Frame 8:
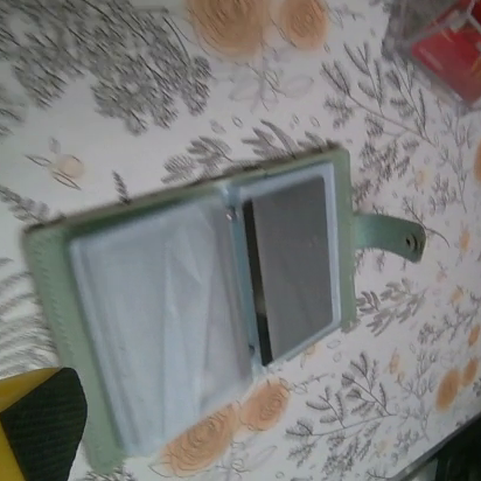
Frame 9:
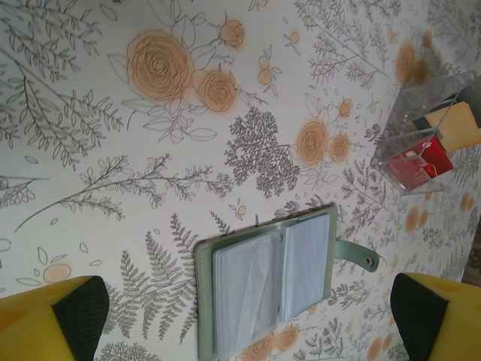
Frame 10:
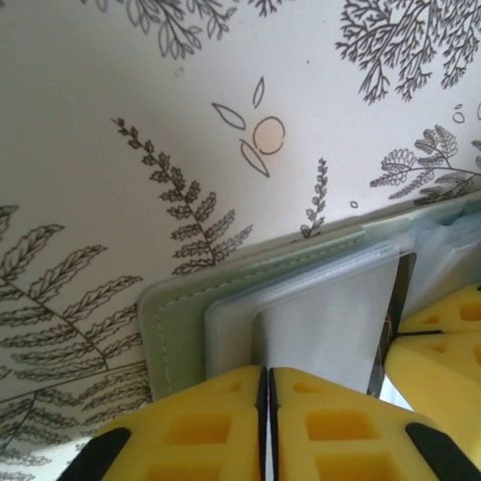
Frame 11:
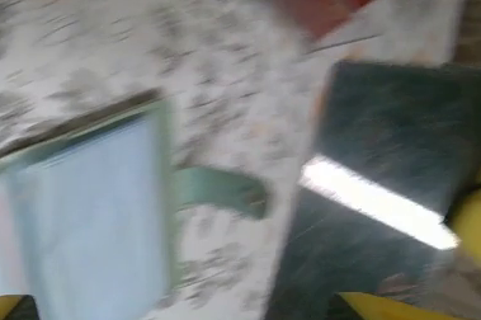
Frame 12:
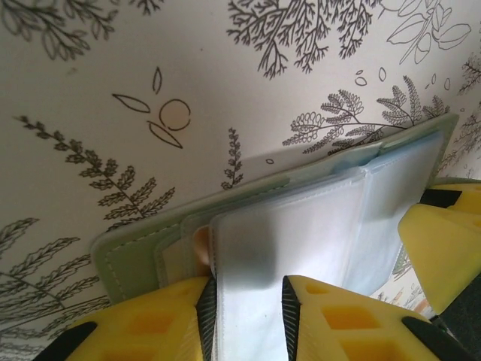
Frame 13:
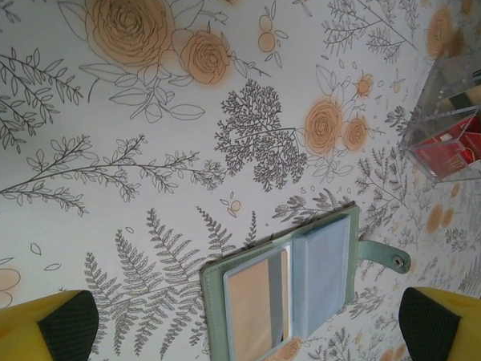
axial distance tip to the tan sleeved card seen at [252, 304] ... 3.8 inches
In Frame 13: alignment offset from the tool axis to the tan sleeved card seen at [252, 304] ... Right by 0.2 inches, down by 4.0 inches
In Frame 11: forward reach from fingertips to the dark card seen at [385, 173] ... 1.4 inches
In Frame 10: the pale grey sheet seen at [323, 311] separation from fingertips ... 0.9 inches
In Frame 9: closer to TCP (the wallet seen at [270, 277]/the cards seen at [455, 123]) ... The wallet
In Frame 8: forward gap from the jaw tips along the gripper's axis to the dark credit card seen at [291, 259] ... 4.9 inches
